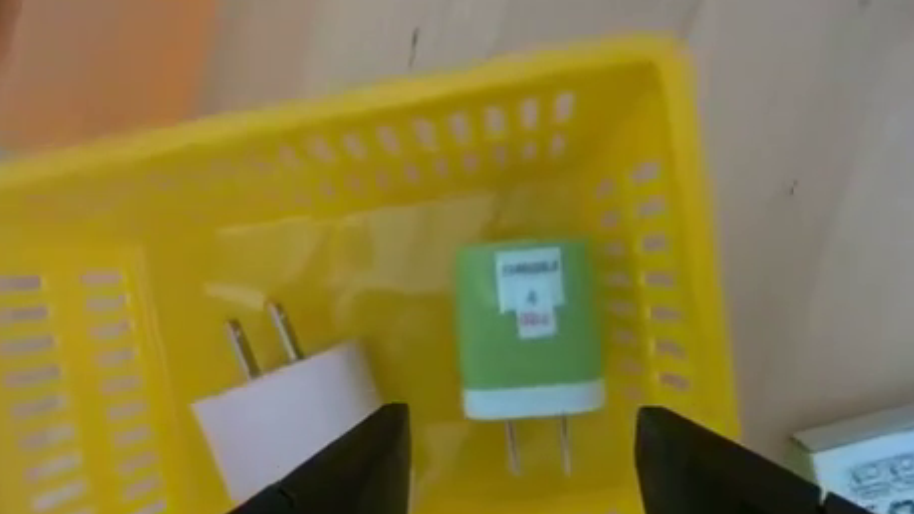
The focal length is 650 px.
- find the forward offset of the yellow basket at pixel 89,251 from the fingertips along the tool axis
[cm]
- 6.2 cm.
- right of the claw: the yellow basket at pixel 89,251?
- No.
